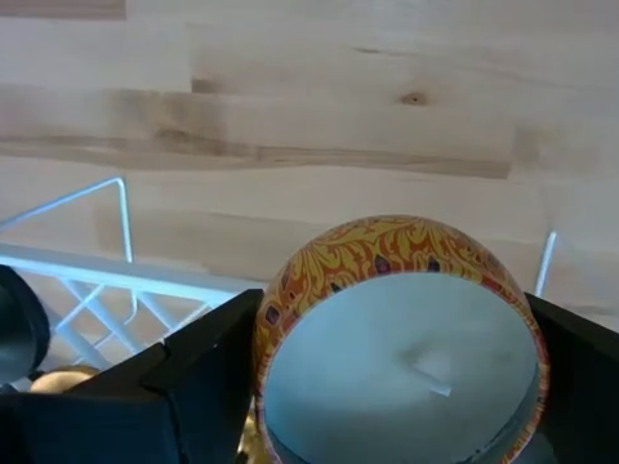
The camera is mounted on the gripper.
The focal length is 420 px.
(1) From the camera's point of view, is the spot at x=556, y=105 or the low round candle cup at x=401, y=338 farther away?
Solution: The spot at x=556, y=105
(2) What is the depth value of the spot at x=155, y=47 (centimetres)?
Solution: 30.5 cm
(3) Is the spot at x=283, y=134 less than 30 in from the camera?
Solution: Yes
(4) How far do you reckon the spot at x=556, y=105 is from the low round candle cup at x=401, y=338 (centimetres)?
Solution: 24.8 cm
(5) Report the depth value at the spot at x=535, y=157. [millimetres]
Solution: 273 mm
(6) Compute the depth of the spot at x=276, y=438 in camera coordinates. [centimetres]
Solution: 8.8 cm
